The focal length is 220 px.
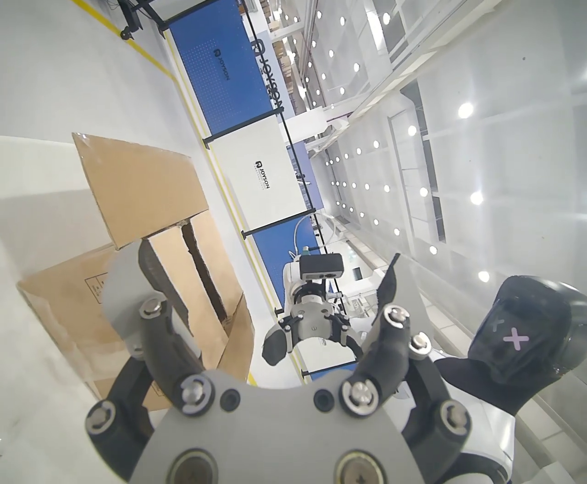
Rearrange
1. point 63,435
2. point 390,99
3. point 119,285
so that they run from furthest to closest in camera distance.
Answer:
point 390,99, point 63,435, point 119,285

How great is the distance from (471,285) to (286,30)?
7894 millimetres

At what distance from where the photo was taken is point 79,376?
0.266m

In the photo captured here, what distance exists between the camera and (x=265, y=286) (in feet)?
11.934

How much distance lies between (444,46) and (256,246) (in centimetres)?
473.0

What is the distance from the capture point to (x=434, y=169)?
4657mm

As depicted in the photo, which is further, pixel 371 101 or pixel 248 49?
pixel 371 101

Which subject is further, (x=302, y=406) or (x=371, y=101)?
(x=371, y=101)

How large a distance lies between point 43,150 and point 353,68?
23.761ft

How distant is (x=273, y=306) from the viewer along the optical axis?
375.7 centimetres

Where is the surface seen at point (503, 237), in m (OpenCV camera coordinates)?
(3.994, -0.152, 3.703)

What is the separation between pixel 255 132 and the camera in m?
2.842

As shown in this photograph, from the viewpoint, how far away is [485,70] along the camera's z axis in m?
3.052

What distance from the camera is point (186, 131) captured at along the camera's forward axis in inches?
99.40

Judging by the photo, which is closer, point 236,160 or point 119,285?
point 119,285

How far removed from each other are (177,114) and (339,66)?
5670 mm

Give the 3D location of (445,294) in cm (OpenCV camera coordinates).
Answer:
(412.7, 119.9, 533.6)

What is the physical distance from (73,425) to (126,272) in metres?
0.338

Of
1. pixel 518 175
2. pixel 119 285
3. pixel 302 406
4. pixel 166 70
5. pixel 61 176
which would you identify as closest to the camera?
pixel 302 406

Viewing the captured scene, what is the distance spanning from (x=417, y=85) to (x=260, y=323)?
553.1 centimetres

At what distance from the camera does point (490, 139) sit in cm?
338.5

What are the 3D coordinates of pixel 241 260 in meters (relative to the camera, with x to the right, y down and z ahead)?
(-0.544, 0.202, 3.067)

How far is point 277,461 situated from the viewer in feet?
0.149
